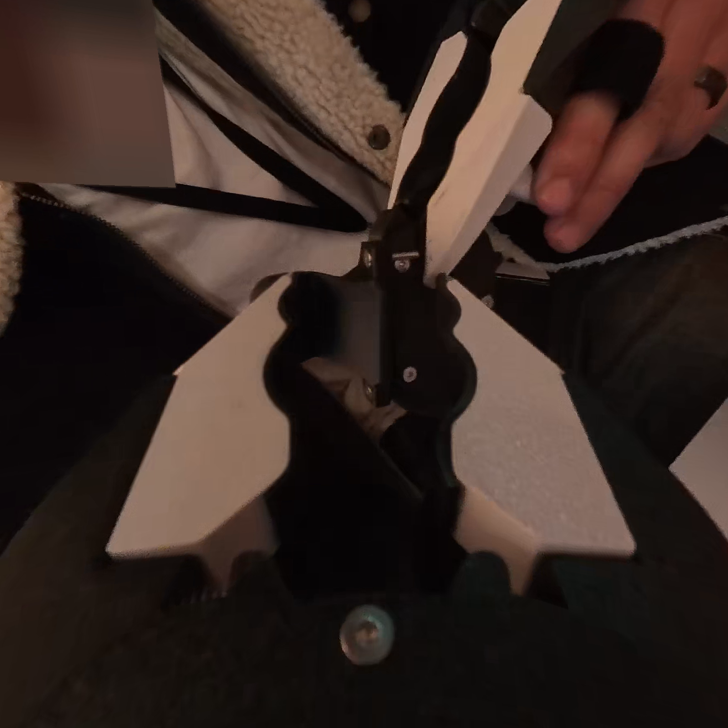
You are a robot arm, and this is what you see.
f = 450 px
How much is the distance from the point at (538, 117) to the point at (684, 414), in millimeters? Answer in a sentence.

The actual distance between the point at (538, 117) and the point at (684, 414) is close to 277 millimeters.

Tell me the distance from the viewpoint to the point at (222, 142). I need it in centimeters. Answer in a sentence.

The point at (222, 142) sits 29.2 centimeters from the camera.

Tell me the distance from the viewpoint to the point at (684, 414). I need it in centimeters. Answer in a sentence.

In camera coordinates, the point at (684, 414) has a depth of 31.3 centimeters.

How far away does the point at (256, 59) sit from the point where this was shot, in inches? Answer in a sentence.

The point at (256, 59) has a depth from the camera of 9.4 inches.

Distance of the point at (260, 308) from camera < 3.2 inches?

No.

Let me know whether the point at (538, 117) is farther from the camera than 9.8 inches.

No.

